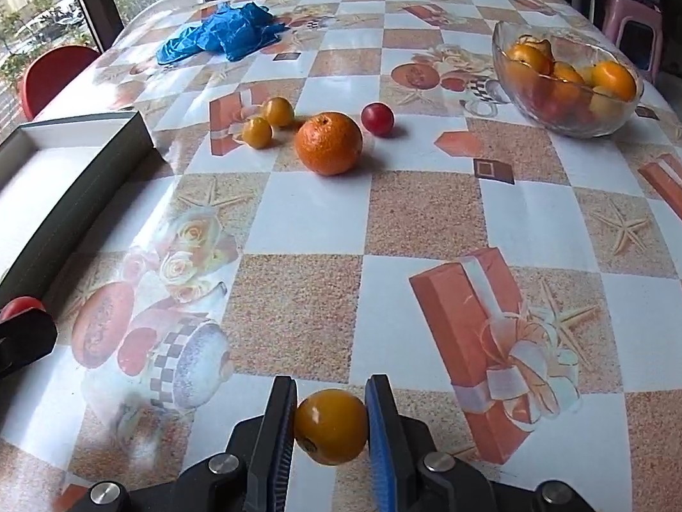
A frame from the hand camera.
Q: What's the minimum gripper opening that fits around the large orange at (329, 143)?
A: 38 millimetres.
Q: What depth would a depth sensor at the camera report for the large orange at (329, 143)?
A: 209 millimetres.
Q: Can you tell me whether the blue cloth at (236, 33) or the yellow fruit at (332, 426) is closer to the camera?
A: The yellow fruit.
